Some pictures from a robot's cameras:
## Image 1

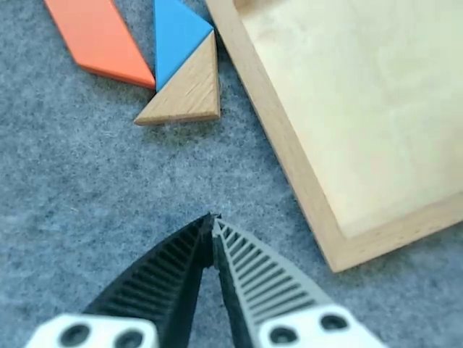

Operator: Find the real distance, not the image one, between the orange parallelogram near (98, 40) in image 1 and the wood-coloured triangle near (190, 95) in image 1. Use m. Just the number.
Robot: 0.045
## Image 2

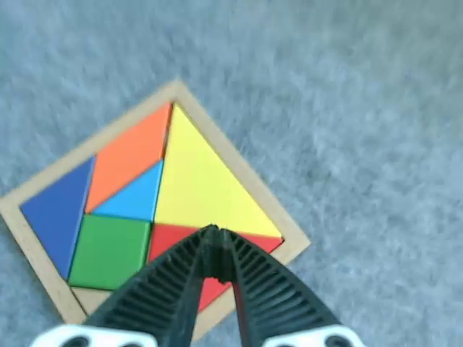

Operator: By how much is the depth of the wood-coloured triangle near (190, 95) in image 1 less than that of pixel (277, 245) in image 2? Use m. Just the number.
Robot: 0.043
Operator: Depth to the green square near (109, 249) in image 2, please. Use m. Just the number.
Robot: 0.166
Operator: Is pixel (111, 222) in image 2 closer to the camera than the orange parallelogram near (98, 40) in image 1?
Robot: No.
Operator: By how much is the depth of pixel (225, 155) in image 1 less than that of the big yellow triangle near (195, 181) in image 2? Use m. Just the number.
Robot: 0.042
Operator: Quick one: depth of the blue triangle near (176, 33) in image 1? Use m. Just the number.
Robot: 0.130
